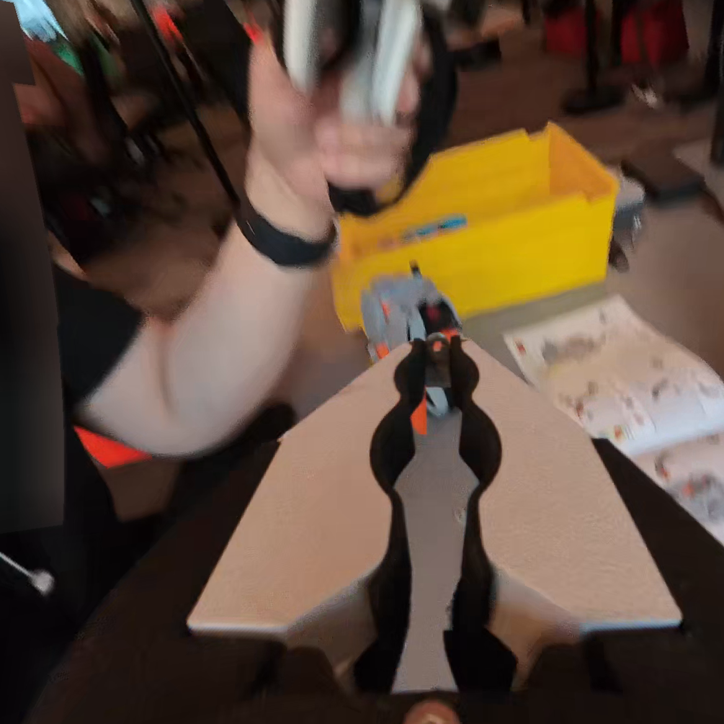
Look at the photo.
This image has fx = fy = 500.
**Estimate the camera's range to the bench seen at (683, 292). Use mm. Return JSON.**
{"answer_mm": 446}

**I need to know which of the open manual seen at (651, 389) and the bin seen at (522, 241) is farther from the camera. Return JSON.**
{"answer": "bin"}

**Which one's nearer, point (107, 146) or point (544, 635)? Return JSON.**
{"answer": "point (544, 635)"}

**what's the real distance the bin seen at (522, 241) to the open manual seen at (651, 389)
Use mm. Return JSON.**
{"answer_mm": 194}

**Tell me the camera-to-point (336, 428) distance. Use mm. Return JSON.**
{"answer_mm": 100}

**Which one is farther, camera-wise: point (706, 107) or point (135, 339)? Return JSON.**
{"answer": "point (706, 107)"}

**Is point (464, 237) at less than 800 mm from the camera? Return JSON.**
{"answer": true}

